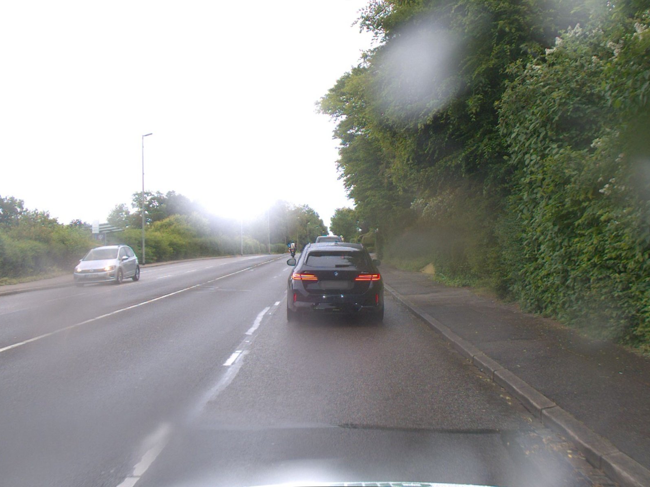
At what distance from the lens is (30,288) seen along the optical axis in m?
26.2

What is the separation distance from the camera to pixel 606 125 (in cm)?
919

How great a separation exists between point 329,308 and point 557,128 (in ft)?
15.6

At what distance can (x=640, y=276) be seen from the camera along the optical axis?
7.97 meters

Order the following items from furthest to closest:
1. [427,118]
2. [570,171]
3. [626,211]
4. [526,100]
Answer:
[427,118] > [526,100] > [570,171] > [626,211]

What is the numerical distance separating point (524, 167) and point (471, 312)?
10.3ft

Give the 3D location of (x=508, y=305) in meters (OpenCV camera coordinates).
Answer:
(3.92, 1.26, 13.89)

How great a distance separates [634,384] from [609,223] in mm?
2993

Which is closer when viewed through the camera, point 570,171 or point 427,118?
point 570,171

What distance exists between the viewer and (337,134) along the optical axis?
38619 millimetres

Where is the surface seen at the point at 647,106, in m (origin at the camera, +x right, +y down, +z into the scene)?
(3.31, -1.34, 6.64)

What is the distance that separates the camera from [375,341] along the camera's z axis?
1158 cm

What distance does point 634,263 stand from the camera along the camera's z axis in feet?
26.3

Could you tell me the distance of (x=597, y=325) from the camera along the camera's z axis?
9.40m

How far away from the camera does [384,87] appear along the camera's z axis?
49.6 ft

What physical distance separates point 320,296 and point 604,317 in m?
4.72

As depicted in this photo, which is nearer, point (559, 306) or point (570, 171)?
point (570, 171)

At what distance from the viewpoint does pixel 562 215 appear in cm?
977

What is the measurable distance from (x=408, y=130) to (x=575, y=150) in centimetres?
494

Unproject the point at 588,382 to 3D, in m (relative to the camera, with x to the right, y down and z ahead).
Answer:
(2.62, 1.32, 6.45)

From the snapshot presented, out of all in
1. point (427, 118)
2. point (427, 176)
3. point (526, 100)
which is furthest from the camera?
point (427, 176)

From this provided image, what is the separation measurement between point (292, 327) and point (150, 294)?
9.43m

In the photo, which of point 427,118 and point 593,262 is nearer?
point 593,262
